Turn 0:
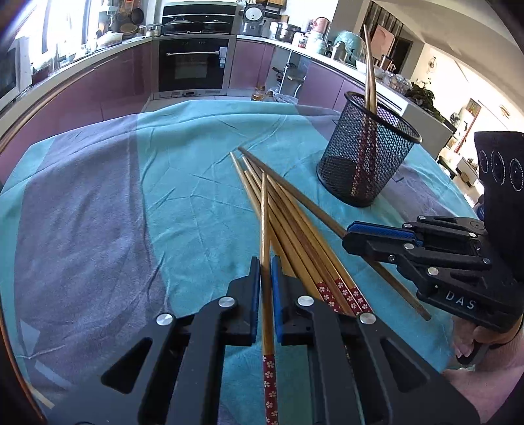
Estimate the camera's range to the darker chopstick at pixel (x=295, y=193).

162 millimeters.

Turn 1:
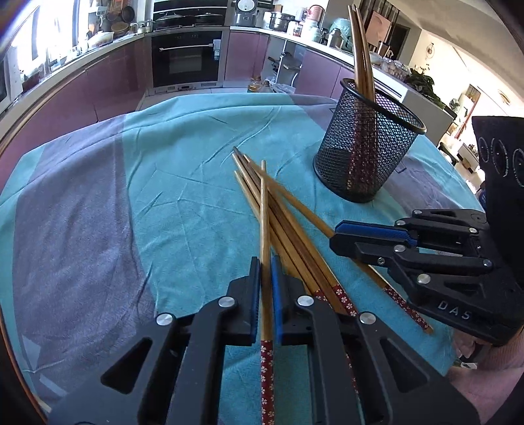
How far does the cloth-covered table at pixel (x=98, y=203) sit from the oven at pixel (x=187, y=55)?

2166 millimeters.

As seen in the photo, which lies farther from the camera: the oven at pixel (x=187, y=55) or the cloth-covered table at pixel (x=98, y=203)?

The oven.

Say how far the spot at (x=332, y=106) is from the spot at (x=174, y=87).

2126 millimeters.

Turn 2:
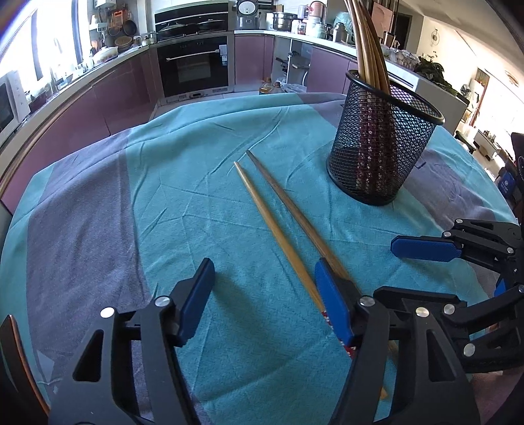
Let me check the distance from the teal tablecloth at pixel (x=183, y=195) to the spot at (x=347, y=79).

1014 millimeters.

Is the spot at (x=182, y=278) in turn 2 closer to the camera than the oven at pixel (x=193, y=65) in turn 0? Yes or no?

Yes.

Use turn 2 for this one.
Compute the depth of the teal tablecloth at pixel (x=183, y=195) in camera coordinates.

148 millimeters.

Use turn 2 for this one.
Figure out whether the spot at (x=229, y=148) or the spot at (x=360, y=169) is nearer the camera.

The spot at (x=360, y=169).

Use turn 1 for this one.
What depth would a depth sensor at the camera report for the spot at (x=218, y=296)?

107 millimeters.

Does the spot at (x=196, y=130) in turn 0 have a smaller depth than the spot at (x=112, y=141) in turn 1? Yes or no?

No.

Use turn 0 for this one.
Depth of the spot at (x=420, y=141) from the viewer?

129 millimeters.

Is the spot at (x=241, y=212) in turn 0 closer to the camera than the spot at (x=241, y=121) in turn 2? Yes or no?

Yes.

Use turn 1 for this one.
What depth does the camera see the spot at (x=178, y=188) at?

148 millimeters.

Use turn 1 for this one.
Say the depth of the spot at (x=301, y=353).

93 millimeters.

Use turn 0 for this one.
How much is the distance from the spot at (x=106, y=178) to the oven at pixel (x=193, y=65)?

2149 millimeters.

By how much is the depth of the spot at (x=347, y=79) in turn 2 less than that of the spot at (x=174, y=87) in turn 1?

934 millimeters.

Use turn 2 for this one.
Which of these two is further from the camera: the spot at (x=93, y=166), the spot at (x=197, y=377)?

The spot at (x=93, y=166).

